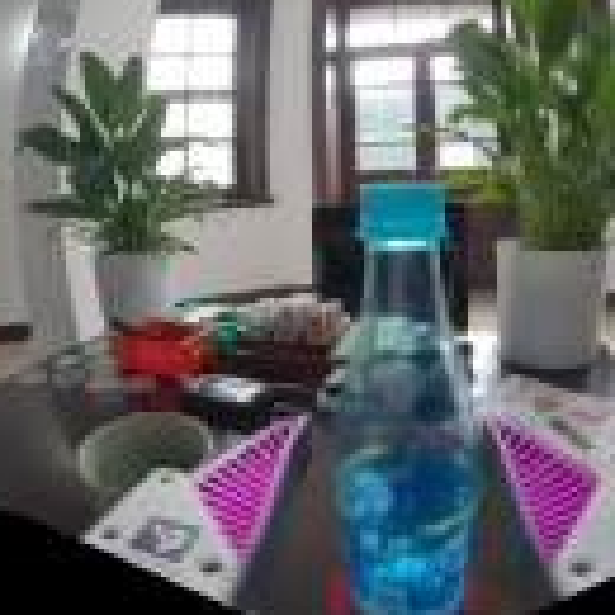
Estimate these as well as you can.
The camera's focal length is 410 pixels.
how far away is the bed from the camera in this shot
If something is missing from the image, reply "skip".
skip

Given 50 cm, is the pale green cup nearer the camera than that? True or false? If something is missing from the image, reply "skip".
True

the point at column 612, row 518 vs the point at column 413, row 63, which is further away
The point at column 413, row 63

